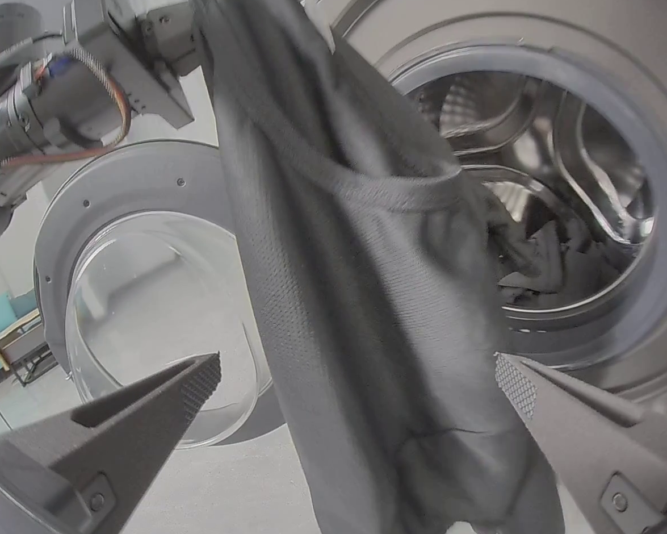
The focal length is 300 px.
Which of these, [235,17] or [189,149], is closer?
[235,17]

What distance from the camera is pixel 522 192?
0.442 metres

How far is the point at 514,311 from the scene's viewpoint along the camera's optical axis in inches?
13.43

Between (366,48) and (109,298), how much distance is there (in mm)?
420

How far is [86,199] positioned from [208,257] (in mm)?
172

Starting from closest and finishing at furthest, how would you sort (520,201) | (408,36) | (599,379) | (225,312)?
1. (408,36)
2. (599,379)
3. (225,312)
4. (520,201)

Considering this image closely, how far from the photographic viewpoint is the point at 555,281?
0.351 meters

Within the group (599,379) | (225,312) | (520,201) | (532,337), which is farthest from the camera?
(520,201)

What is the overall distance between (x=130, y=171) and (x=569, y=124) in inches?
23.52

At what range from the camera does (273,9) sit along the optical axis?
0.111 metres

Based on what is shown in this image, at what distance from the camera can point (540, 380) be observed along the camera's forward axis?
0.076 metres

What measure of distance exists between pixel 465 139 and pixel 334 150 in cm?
44.7

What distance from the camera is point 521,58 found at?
0.443ft

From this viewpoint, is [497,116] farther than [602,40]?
Yes

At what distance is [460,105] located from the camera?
43.6 cm

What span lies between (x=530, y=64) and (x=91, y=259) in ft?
1.605

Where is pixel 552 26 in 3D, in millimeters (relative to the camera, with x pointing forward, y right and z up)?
(113, 135, 142)

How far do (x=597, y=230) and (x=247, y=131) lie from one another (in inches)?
20.63

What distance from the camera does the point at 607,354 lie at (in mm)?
203

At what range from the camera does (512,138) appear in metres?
0.396

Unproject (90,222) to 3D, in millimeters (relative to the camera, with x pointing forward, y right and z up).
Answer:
(306, -302, 42)

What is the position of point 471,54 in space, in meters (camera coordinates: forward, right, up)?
(0.155, 0.094, 0.142)

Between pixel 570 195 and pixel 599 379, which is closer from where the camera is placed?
pixel 599 379
